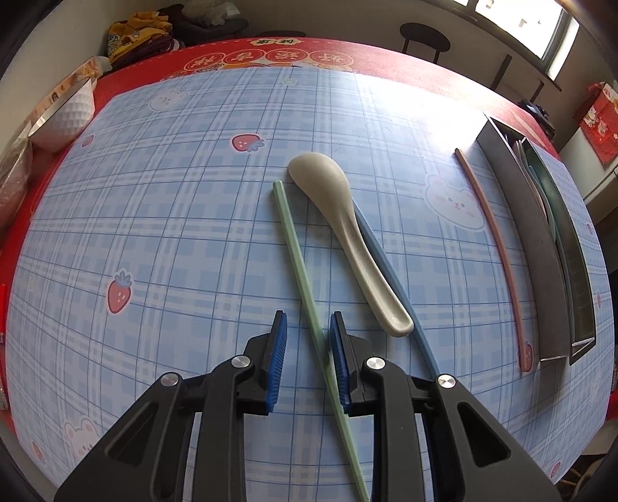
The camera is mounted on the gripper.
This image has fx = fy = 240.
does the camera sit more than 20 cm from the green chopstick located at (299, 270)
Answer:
no
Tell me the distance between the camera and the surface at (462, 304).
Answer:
The surface at (462, 304) appears at a camera distance of 13.9 cm.
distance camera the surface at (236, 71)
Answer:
The surface at (236, 71) appears at a camera distance of 25.1 cm.
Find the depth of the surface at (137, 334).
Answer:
The camera sees the surface at (137, 334) at a depth of 11.9 cm.
